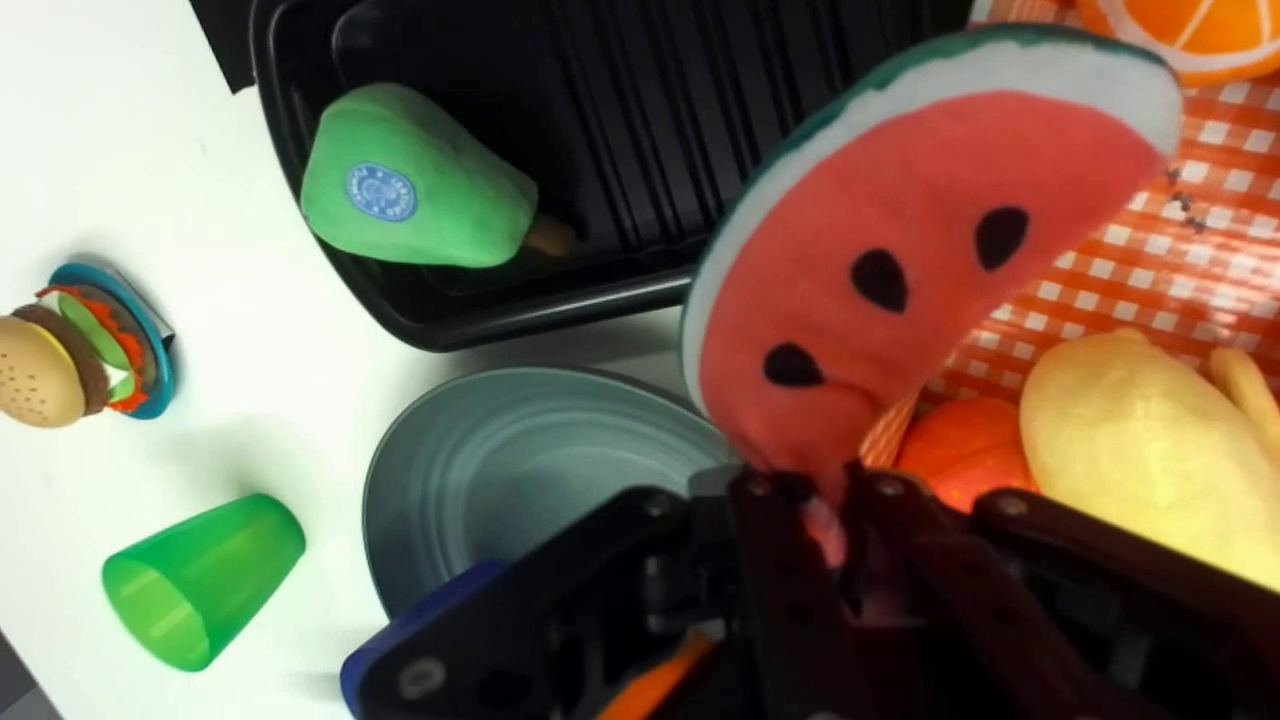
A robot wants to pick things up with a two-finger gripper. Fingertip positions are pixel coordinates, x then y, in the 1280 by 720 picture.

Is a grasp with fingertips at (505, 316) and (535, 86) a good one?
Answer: No

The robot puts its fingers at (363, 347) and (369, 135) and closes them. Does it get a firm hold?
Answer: No

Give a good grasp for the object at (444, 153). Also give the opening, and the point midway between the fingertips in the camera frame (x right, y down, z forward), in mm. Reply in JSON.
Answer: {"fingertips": [[416, 276], [438, 82]], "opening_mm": 73, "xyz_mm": [-76, -62, 260]}

